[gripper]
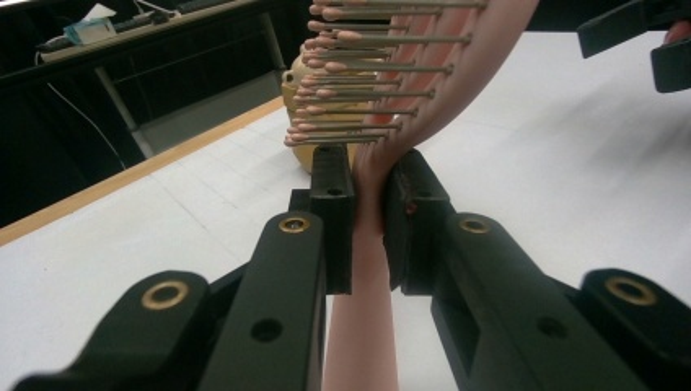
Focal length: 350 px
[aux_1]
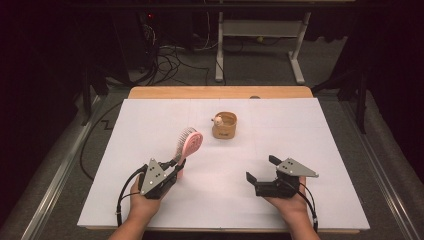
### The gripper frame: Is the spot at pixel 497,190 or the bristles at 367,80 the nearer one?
The bristles at 367,80

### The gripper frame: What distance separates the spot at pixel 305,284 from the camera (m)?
0.060 m

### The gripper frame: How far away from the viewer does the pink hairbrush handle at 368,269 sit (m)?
0.101 m

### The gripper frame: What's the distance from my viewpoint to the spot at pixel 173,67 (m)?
1.545 m

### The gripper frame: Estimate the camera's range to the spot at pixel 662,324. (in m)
0.053 m

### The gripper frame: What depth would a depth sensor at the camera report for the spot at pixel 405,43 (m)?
0.085 m

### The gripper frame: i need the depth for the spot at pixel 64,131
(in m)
1.323 m

